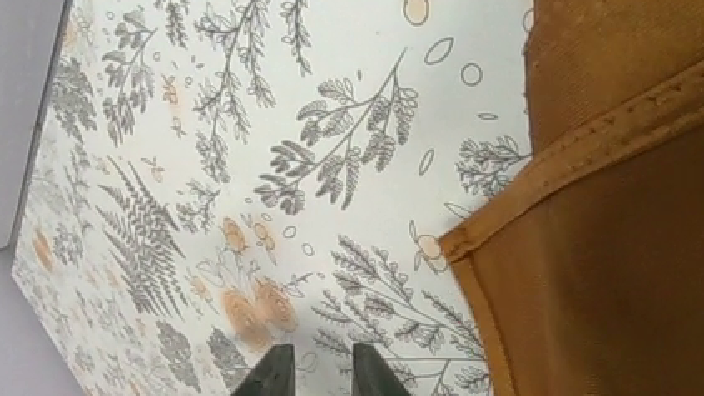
- Estimate depth: the napkin seen at (658, 280). Spell it out.
- one hundred forty-seven millimetres
- left or right to line up w/ the napkin seen at (658, 280)?
- right
